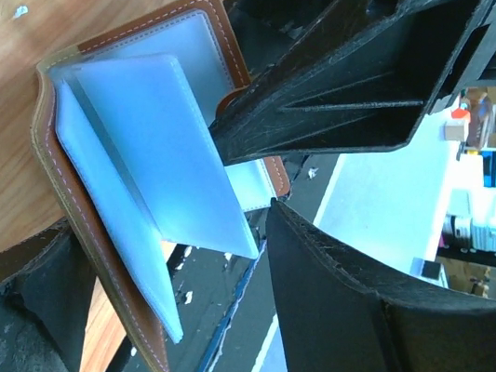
| range to the card holder at x=183, y=31 | 14 cm. |
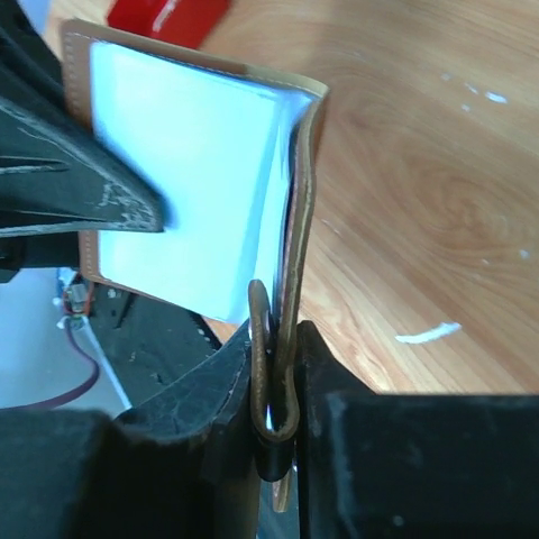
| range to the red block | 31 cm. |
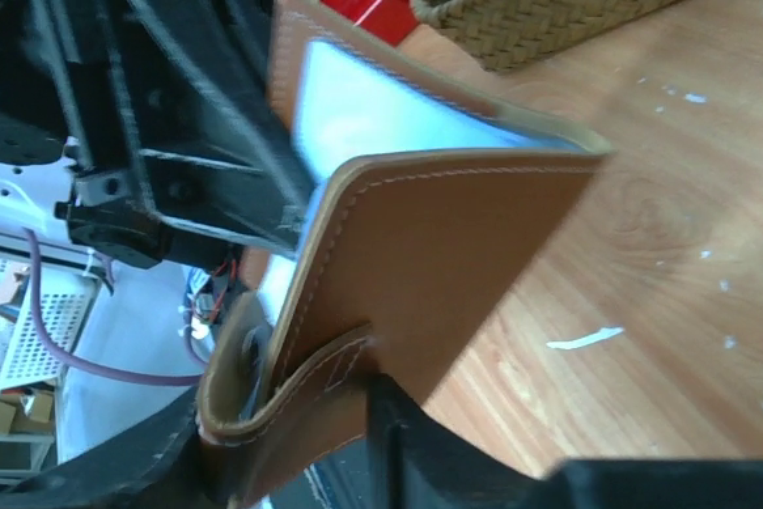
| range to the woven basket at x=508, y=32 | 27 cm. |
